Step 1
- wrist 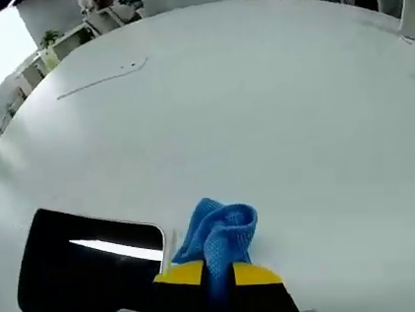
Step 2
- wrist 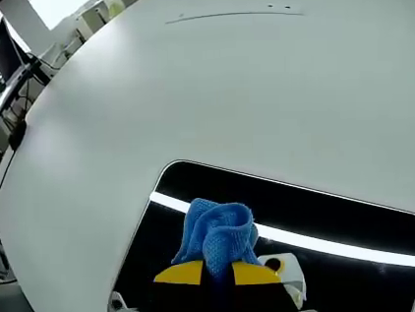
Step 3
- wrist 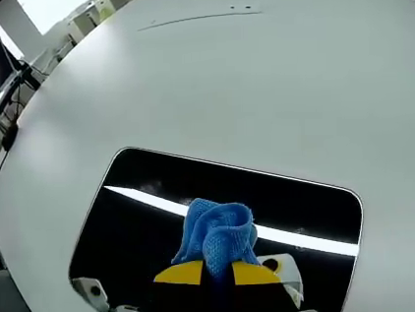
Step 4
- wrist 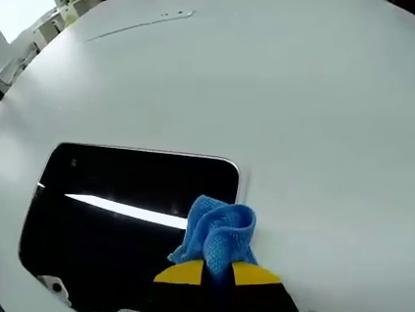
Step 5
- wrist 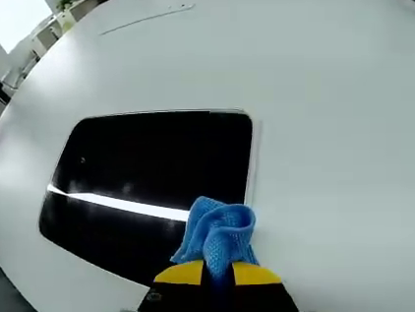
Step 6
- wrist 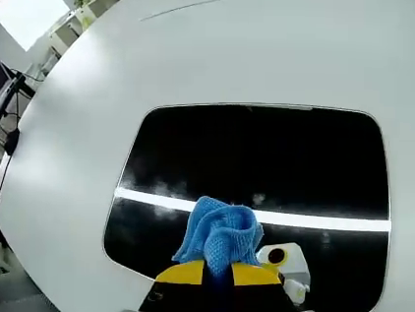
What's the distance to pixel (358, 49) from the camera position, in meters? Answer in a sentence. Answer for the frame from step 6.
The camera is 0.181 m from pixel (358, 49).
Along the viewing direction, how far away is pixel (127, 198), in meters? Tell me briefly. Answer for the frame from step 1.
0.204 m.
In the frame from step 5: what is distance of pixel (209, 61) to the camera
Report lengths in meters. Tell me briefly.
About 0.242 m.
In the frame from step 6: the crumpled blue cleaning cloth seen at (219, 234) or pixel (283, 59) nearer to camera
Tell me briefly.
Should be the crumpled blue cleaning cloth seen at (219, 234).
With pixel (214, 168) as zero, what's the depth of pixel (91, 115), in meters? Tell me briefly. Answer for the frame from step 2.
By about 0.118 m.
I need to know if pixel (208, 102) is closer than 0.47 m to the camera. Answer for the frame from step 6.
yes
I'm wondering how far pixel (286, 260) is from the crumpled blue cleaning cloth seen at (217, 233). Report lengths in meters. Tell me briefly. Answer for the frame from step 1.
Around 0.077 m.
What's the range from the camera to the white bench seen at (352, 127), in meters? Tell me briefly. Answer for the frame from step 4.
Roughly 0.164 m from the viewpoint.
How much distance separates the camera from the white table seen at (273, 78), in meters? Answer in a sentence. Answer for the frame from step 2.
I'd say 0.207 m.
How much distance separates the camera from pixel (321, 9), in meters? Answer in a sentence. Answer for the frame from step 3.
Pixel (321, 9) sits about 0.288 m away.
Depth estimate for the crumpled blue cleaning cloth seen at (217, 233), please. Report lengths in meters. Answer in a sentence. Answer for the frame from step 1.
The depth is 0.102 m.
